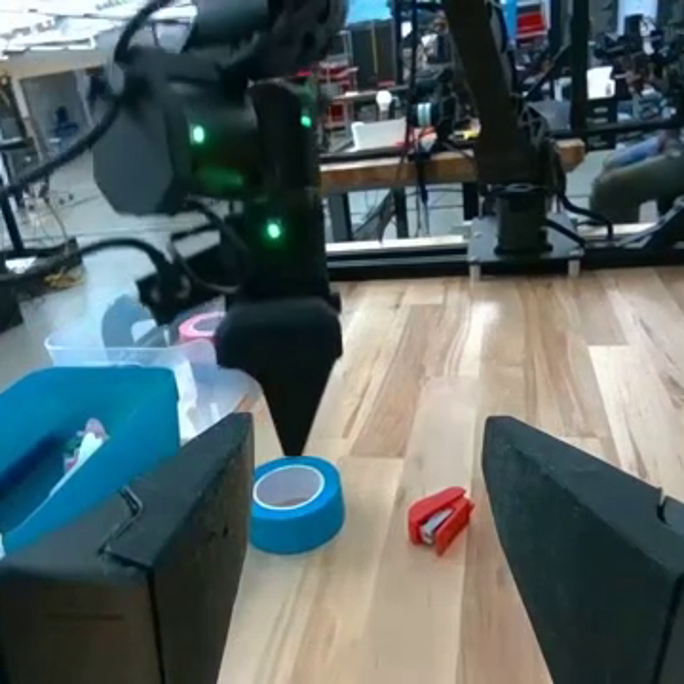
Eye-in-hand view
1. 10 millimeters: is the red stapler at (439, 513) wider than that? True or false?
True
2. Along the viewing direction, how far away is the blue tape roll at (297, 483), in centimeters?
37.8 centimeters from the camera.
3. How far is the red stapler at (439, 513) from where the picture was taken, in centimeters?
It's 35.0 centimeters away.
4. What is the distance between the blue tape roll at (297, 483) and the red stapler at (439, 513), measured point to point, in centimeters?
Best guess: 8.7 centimeters.
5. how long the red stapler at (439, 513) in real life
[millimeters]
I make the red stapler at (439, 513) about 42 millimeters.
